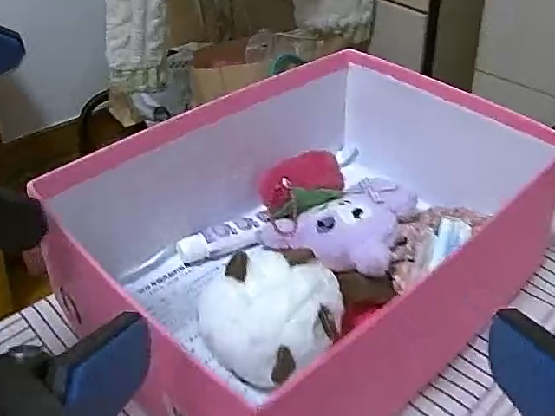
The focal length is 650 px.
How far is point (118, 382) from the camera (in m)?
0.12
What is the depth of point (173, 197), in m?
0.44
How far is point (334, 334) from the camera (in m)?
0.35
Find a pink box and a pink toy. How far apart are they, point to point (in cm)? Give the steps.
Pink box: pixel (131, 198), depth ≈ 41.2 cm
Pink toy: pixel (352, 234), depth ≈ 42.4 cm
Gap in the image plane ≈ 14.7 cm
Depth gap = 42.4 − 41.2 = 1.2 cm
Distance = √(gap in the image plane² + depth gap²) = √(14.7² + 1.2²) = 14.7 cm
